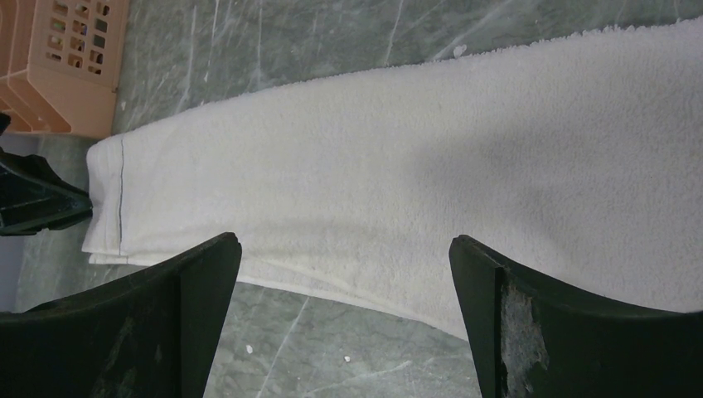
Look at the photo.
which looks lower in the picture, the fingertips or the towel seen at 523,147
the fingertips
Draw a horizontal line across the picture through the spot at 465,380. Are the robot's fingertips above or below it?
above
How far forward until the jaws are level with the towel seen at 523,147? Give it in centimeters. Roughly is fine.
approximately 6 cm
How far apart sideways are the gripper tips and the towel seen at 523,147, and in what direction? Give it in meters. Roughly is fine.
0.09 m to the right
